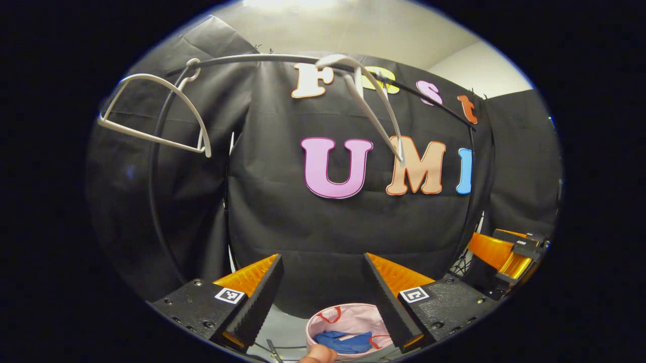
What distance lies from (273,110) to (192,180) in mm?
496

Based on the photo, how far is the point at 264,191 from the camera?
2.144 feet

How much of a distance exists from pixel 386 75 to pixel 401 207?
2.687 ft

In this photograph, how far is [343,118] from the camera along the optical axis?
66.2cm

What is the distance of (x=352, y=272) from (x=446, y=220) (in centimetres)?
59.8

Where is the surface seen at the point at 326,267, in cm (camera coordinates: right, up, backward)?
(1.9, -45.5, -67.5)

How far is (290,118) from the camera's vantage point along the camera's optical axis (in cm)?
66.4

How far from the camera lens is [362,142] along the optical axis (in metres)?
0.662

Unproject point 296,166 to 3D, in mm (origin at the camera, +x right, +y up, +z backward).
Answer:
(-108, 86, -667)

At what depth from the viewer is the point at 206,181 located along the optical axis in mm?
506

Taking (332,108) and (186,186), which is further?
(332,108)

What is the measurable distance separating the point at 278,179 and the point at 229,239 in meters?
0.424

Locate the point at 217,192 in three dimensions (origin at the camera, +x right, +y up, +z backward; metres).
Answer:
(-0.447, -0.042, -0.583)

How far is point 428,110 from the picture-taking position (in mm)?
641

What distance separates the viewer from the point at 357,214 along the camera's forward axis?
2.213ft

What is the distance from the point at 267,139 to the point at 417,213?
0.794 meters

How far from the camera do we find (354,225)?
67.5 cm

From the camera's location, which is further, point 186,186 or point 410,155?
point 410,155

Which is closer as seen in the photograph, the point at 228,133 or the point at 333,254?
the point at 228,133

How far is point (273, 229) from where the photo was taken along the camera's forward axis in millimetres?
667

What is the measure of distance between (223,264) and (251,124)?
752 mm
